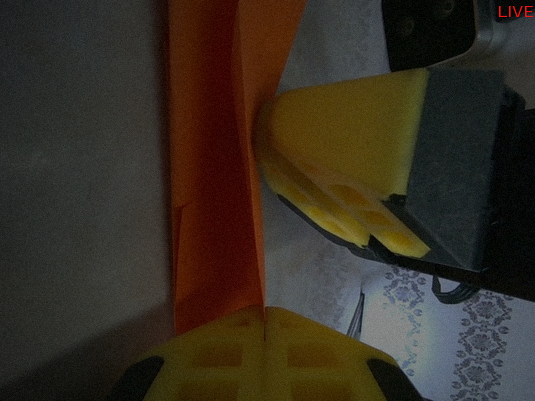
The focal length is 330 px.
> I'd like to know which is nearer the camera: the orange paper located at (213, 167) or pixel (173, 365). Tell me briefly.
Pixel (173, 365) is nearer the lens.
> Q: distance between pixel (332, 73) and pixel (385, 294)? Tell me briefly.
It's about 51.2 centimetres.
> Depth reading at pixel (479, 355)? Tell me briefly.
Maybe 54.7 centimetres.
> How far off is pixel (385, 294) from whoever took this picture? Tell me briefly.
61.7 centimetres from the camera.
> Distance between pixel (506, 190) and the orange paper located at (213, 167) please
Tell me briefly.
That's roughly 9.6 centimetres.
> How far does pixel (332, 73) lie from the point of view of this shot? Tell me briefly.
That's 21.6 centimetres.
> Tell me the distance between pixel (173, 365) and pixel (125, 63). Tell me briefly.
Approximately 5.8 centimetres.
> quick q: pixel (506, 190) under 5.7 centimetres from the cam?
nope
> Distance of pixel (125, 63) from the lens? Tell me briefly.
Approximately 6.2 centimetres.
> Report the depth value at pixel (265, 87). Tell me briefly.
Approximately 10.4 centimetres.
